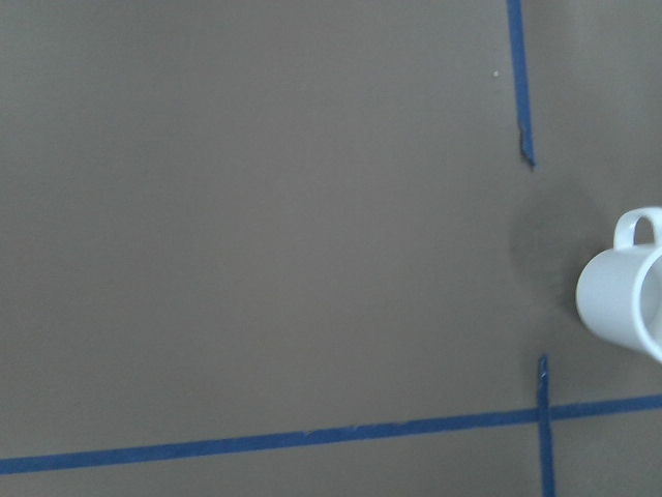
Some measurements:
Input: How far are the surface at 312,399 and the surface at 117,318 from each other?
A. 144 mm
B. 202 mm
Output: A
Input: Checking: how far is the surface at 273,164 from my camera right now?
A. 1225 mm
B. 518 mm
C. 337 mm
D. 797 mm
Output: C
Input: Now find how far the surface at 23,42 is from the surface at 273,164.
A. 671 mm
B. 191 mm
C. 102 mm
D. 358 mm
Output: B
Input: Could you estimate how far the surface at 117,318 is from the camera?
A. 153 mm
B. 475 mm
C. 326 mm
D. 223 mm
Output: C
